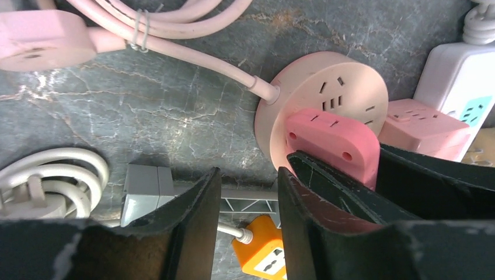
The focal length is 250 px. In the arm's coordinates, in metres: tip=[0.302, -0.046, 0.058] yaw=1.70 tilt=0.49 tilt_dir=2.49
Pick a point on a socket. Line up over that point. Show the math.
Socket: at (328, 84)
Going straight down, the gripper lands at: (225, 134)
Gap right in the image ≈ 0.063 m
Gap up in the image ≈ 0.040 m
Image right, in the arm's axes = (cos(yaw), sin(yaw)) = (cos(1.70), sin(1.70)) = (-0.129, 0.992)
Image up, in the arm's axes = (-sin(yaw), cos(yaw)) = (-0.992, -0.129)
Move = gap right × image right + gap up × image up = 0.063 × (-0.129, 0.992) + 0.040 × (-0.992, -0.129) = (-0.048, 0.057) m
New position = tip + move = (0.302, -0.046) + (-0.048, 0.057) = (0.254, 0.011) m
Length of the move = √((-0.048)² + 0.057²) = 0.075 m
Lined up already (within 0.02 m)? 0.075 ≥ 0.02, so no
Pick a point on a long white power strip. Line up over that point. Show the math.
Long white power strip: at (456, 86)
Going straight down, the gripper lands at: (225, 134)
Gap right in the image ≈ 0.189 m
Gap up in the image ≈ 0.025 m
Image right, in the arm's axes = (cos(yaw), sin(yaw)) = (cos(1.70), sin(1.70)) = (-0.129, 0.992)
Image up, in the arm's axes = (-sin(yaw), cos(yaw)) = (-0.992, -0.129)
Move = gap right × image right + gap up × image up = 0.189 × (-0.129, 0.992) + 0.025 × (-0.992, -0.129) = (-0.049, 0.184) m
New position = tip + move = (0.302, -0.046) + (-0.049, 0.184) = (0.253, 0.138) m
Length of the move = √((-0.049)² + 0.184²) = 0.190 m
Lined up already (within 0.02 m)? 0.190 ≥ 0.02, so no
